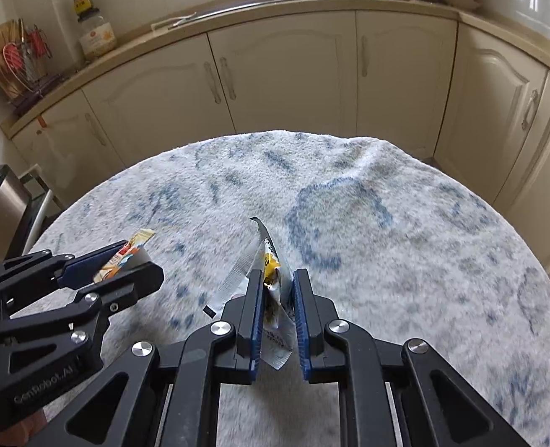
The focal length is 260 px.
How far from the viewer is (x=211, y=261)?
0.170 m

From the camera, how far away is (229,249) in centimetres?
17.4

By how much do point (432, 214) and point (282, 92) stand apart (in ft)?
2.248

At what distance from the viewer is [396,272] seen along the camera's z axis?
142 mm

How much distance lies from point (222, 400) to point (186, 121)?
789 millimetres

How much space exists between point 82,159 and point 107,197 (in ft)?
2.441

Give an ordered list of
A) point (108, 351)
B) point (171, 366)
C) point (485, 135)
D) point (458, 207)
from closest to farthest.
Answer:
point (171, 366) → point (108, 351) → point (458, 207) → point (485, 135)

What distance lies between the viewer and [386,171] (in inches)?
7.47

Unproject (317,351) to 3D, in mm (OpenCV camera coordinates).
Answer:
(13, 41, 74)

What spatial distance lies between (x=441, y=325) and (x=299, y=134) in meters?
0.200

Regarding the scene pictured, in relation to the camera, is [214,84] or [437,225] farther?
[214,84]

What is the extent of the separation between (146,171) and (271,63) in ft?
1.861

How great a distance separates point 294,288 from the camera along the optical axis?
119mm

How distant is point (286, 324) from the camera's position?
119 mm

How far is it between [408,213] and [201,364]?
0.520ft

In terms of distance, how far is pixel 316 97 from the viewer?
0.743 m

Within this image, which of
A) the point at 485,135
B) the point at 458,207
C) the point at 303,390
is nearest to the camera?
the point at 303,390

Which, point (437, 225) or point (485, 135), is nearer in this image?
point (437, 225)

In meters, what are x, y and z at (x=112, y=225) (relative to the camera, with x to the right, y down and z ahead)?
(-0.153, 0.004, 0.210)

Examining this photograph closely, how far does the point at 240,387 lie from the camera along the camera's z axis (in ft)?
0.387

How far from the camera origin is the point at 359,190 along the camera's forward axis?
0.181 metres

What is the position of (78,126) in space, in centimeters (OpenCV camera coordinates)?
(-66.0, -31.5, 63.5)
